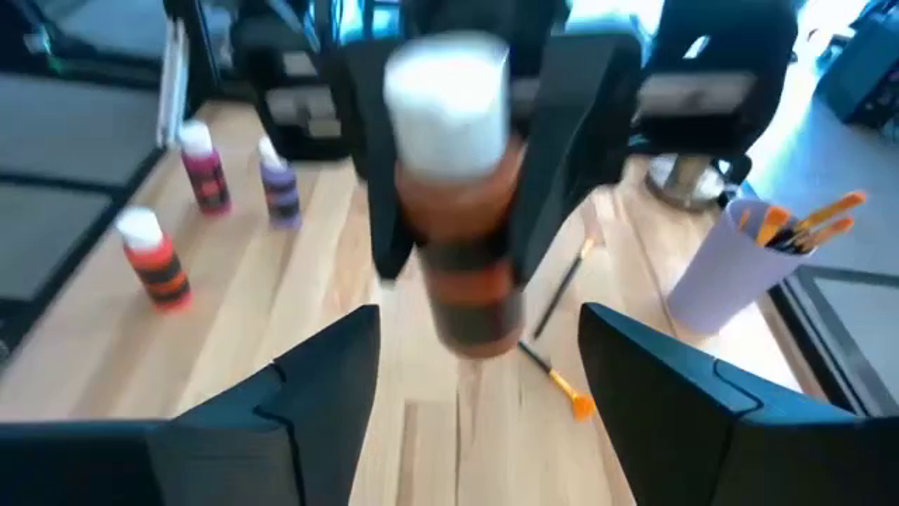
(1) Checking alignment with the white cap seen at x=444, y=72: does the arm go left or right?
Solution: Left.
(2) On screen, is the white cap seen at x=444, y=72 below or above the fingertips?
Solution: Above.
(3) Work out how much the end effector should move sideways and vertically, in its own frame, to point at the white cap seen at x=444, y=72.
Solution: 11 mm to the left and 57 mm up.
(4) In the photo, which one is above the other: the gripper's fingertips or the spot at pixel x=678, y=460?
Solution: The gripper's fingertips.
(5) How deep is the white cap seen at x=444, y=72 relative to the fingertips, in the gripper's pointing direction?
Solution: About 12 mm.
